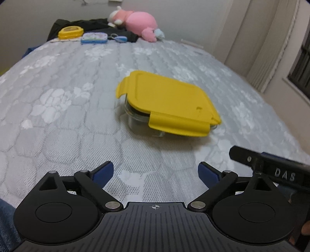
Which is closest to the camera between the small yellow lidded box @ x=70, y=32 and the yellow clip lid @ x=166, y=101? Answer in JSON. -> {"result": "yellow clip lid"}
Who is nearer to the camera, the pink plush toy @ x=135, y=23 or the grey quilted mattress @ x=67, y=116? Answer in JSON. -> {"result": "grey quilted mattress"}
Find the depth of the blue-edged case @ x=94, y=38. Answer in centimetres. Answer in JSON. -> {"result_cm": 61.6}
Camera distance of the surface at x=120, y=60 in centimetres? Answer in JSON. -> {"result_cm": 52.4}
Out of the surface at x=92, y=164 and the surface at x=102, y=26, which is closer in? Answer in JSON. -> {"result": "surface at x=92, y=164"}
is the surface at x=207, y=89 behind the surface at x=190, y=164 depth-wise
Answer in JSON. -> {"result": true}
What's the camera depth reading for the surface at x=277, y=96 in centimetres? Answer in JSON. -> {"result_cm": 121.0}
